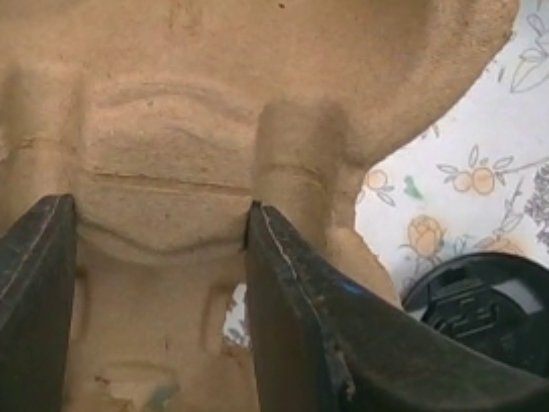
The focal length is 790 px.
Operator: nearer the camera? the surface at (354, 366) or the surface at (39, 241)
A) the surface at (39, 241)
B) the surface at (354, 366)
Robot: B)
Operator: Figure out the depth difference between the surface at (541, 108) and the closer surface at (223, 188)
A) 26.0 cm
B) 17.9 cm
Robot: A)
Operator: How far is the surface at (418, 219) located from the surface at (541, 108)?
A) 33.6 cm
B) 16.5 cm
C) 4.0 cm
D) 8.1 cm
Robot: D)
Operator: depth of the surface at (541, 219)
A) 60.9 cm
B) 40.2 cm
C) 92.1 cm
D) 26.6 cm
Robot: B)
Operator: How far is the surface at (192, 303) from me, looking through this camera?
A) 15.9 cm
B) 8.4 cm
Robot: A)
Operator: the depth at the surface at (418, 219)?
A) 86.2 cm
B) 39.2 cm
Robot: B)
